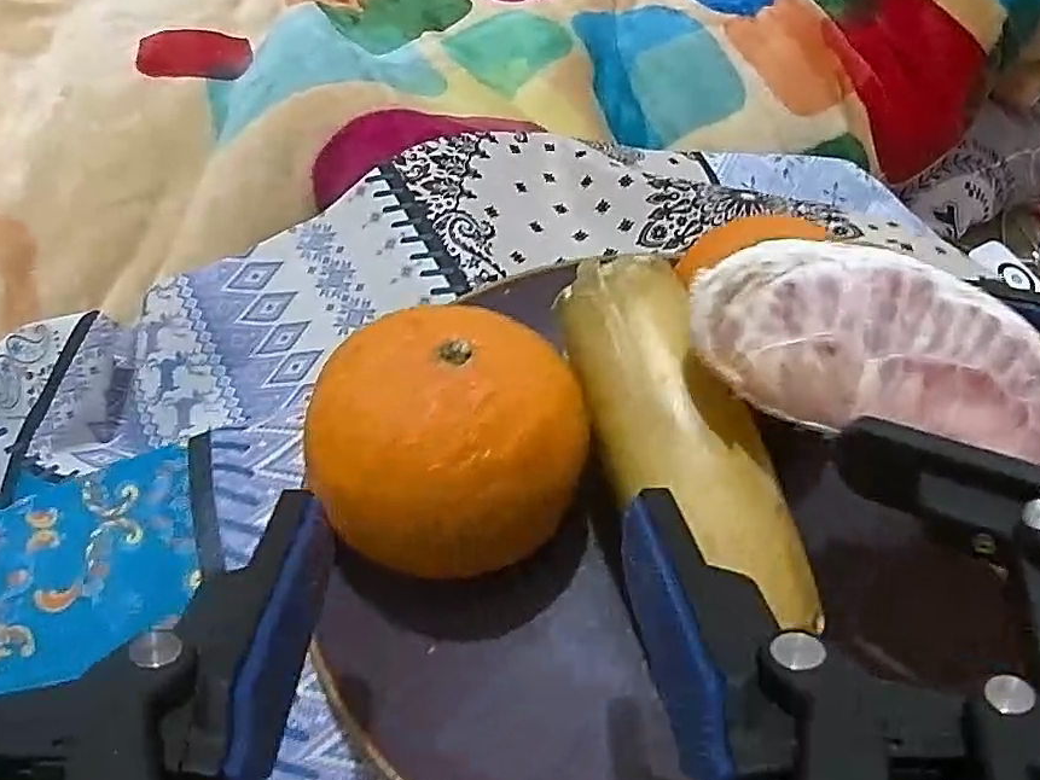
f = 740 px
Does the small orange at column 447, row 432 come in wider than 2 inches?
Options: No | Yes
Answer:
Yes
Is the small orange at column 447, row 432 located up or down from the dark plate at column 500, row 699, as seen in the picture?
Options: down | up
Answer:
up
